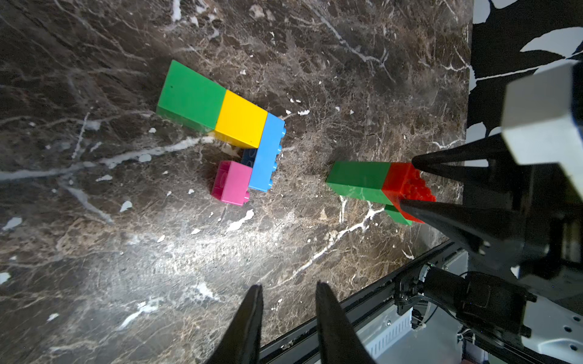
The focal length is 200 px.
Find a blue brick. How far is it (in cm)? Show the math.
Position in the image: (267, 154)
Opposite edges: (252, 188), (271, 114)
Size in pixels = √((271 - 252)² + (188 - 114)²) = 76 px
True size ≈ 6.3 cm
Distance = focal length · true size / size in pixels = 200 · 6.3 / 76 = 16.6 cm
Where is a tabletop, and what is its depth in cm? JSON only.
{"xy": [126, 252], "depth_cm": 15.5}
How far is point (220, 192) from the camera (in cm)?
16.6
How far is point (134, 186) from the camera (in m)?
0.155
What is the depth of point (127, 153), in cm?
15.2
